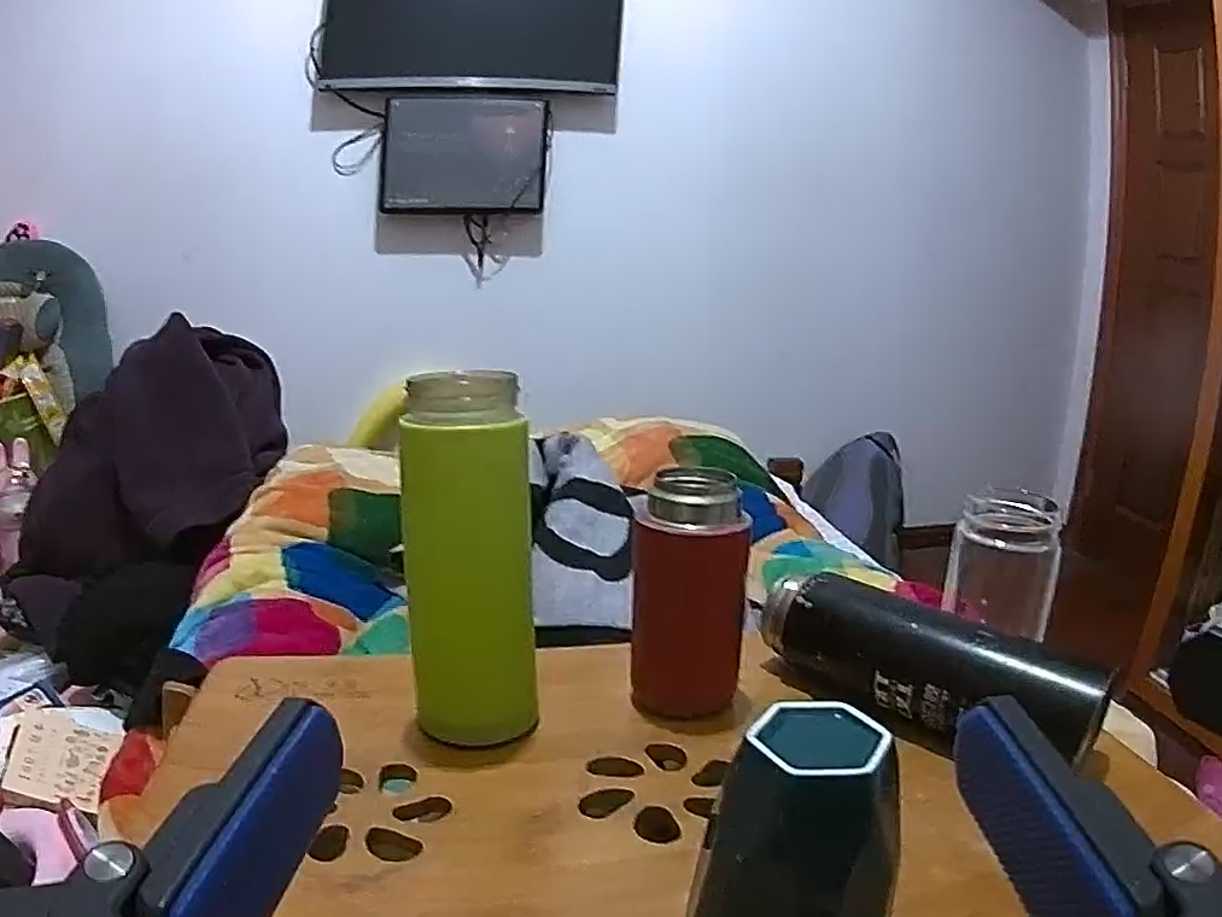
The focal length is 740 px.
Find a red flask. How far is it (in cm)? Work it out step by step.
Pixel: (690, 593)
Endpoints: (688, 722), (692, 468)
Apparent size = √((692 − 688)² + (722 − 468)²) = 254 px
Real size ≈ 13.8 cm
Depth = focal length × real size ÷ apparent size = 740 × 13.8 ÷ 254 = 40.2 cm
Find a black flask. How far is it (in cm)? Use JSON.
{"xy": [941, 669], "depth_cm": 35.8}
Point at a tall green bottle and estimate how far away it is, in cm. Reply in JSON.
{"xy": [467, 560], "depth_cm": 33.4}
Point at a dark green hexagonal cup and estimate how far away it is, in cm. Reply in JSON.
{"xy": [793, 858], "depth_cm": 20.0}
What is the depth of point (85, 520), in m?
0.80
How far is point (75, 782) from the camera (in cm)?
50.8
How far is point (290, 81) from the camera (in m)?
1.50
